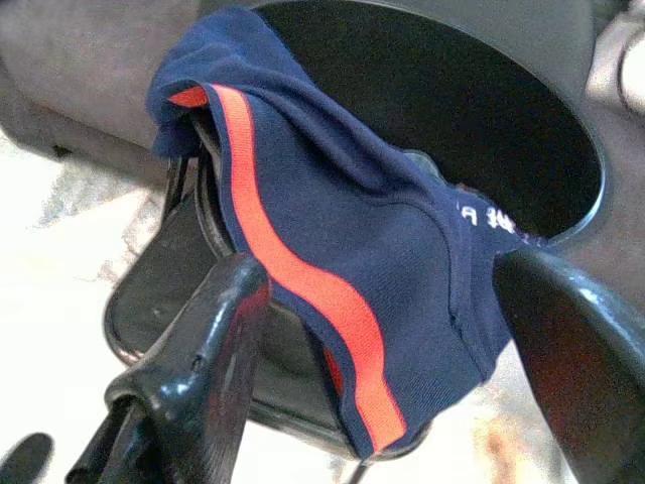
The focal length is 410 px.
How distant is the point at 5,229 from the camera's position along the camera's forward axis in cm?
88.6

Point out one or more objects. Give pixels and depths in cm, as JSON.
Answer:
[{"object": "navy garment", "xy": [342, 232], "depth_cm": 19.9}]

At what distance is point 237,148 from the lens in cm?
18.5

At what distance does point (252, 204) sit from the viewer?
0.622 feet

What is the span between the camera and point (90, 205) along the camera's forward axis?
3.120 feet

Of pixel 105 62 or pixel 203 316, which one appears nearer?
pixel 203 316

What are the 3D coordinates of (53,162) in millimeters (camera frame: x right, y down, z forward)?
(-662, -187, 1001)

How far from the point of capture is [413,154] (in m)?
0.460

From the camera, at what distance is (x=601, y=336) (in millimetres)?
66

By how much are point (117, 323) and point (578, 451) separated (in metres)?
0.451

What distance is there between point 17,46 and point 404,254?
0.944 meters

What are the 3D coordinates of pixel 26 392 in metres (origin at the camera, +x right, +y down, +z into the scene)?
(-0.521, 0.273, 0.717)

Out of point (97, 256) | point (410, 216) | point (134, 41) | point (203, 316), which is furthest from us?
point (97, 256)

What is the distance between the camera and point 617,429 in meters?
0.064

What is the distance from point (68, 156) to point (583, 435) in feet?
3.914

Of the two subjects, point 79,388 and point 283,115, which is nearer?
point 283,115

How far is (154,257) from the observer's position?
482 mm

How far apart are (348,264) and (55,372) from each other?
78.3cm
